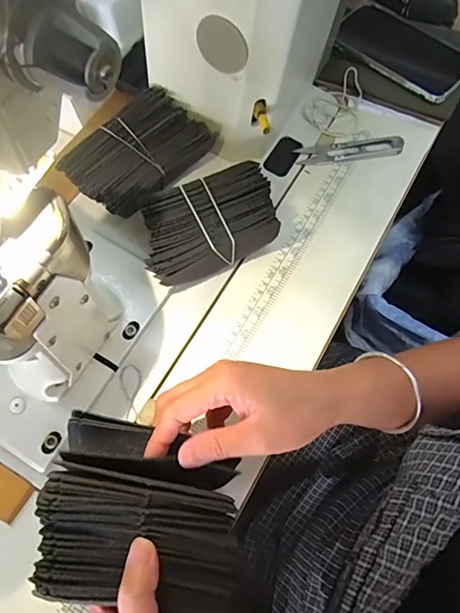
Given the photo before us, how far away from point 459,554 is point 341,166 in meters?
0.389

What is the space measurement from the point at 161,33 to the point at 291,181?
0.624 ft

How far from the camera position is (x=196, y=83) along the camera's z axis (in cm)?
41.3

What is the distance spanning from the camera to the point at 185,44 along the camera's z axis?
38.3 cm

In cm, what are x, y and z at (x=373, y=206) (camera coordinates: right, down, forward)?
(15.1, -10.6, 47.3)

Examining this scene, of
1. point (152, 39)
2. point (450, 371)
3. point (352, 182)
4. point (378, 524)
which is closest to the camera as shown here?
point (378, 524)

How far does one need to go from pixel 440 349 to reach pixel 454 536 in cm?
19.5

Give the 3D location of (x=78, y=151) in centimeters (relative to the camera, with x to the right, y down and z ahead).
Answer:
(-14.2, -14.5, 42.1)

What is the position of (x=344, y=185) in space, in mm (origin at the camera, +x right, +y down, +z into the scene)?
(123, -130, 482)

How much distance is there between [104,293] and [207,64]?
0.724ft

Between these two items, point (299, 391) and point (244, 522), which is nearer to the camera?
point (299, 391)

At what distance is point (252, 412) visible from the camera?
0.956 feet

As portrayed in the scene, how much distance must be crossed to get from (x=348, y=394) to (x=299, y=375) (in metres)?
0.036

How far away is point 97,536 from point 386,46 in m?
0.587

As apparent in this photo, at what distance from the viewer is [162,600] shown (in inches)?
10.72

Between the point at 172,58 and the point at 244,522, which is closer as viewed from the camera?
the point at 172,58

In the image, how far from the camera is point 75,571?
263mm

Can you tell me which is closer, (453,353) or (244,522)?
(453,353)

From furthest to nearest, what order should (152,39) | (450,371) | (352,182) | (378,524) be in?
(352,182) → (152,39) → (450,371) → (378,524)

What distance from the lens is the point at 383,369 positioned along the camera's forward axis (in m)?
0.342

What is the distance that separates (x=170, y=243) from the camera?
0.401 meters

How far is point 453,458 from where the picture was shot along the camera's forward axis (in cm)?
25.4

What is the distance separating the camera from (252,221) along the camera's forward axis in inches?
16.21
